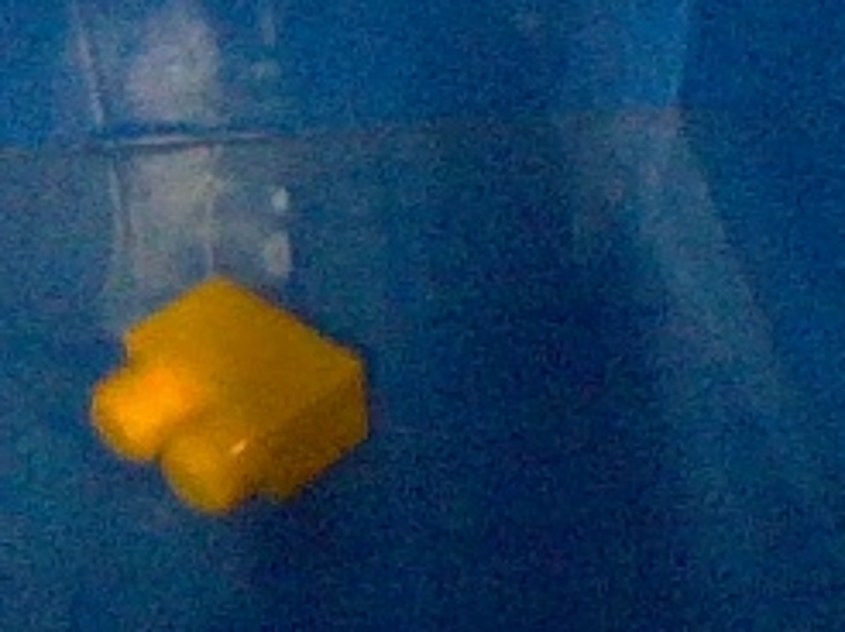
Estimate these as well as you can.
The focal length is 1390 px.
### Someone sharing the camera's viewpoint is told to glance toward the orange-yellow block located at x=231, y=396. With 12 o'clock straight ahead, should they glance nearer 9 o'clock or 3 o'clock?
9 o'clock

### If you covered the left half of this photo with your hand, would most of the orange-yellow block located at x=231, y=396 still be visible?
No

